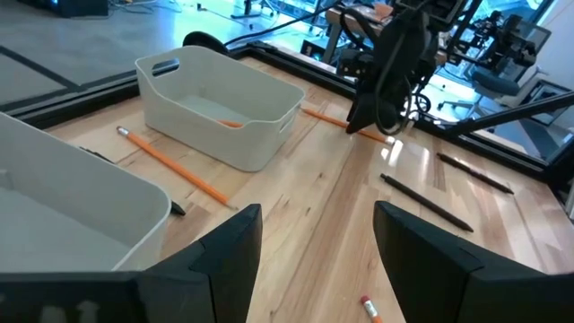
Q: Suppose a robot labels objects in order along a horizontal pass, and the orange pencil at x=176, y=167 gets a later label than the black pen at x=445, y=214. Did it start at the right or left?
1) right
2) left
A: 1
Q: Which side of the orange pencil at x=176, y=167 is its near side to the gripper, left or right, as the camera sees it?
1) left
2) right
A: 2
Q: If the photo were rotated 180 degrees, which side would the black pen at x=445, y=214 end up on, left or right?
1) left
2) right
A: 1
